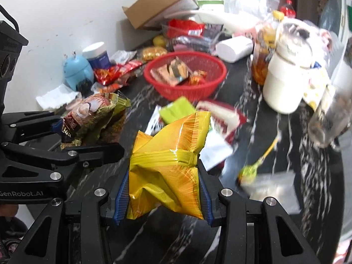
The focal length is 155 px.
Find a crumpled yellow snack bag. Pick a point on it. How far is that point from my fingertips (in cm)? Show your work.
Where the fingertips would meet: pixel (165, 164), depth ~ 12.9 cm
Crumpled yellow snack bag: pixel (166, 164), depth ~ 8.7 cm
Ahead = object depth - fingertip depth = 8.7 - 12.9 = -4.2 cm
Right of the fingertips ~ 0.1 cm
Down from the fingertips ~ -1.2 cm
Distance = sqrt(ahead**2 + right**2 + down**2) = sqrt((-4.2)**2 + 0.1**2 + (-1.2)**2) = 4.4 cm
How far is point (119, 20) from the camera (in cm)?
50.5
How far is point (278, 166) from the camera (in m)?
0.196
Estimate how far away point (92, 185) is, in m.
0.220
